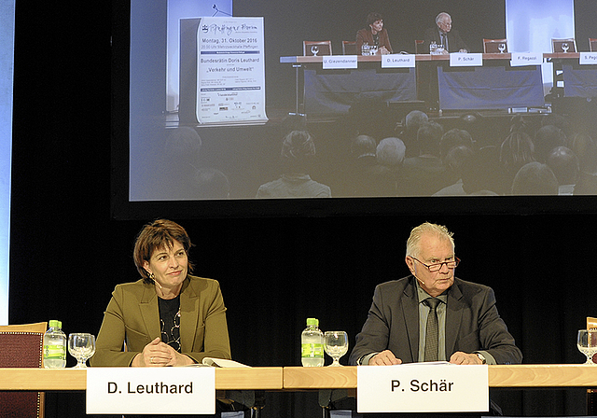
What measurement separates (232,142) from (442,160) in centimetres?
122

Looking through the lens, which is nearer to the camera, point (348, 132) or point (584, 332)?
point (584, 332)

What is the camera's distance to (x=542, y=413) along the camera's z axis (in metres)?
8.59

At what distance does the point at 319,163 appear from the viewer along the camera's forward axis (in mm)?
8344

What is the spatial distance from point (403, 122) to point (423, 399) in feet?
16.0

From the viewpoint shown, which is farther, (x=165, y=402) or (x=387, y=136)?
(x=387, y=136)

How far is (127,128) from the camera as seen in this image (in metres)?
8.58

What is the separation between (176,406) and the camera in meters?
3.50

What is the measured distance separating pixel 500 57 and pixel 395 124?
0.70 meters

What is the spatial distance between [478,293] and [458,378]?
1.74 meters

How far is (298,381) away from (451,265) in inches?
60.9

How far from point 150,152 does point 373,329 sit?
3.54m

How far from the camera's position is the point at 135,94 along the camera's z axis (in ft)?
28.3

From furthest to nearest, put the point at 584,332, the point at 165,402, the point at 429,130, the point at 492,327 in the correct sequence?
the point at 429,130, the point at 492,327, the point at 584,332, the point at 165,402

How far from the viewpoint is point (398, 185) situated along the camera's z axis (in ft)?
27.1

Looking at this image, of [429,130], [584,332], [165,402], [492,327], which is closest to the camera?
[165,402]

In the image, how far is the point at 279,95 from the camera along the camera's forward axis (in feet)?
27.6

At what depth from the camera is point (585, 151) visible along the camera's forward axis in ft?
26.6

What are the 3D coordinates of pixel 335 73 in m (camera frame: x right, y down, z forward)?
(0.21, -0.78, 8.38)

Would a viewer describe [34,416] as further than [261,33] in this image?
No

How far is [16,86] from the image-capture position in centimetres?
898

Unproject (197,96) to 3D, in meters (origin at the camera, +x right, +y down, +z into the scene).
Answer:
(-0.58, -0.65, 8.45)

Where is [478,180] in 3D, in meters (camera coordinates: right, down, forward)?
(1.01, -0.16, 8.19)
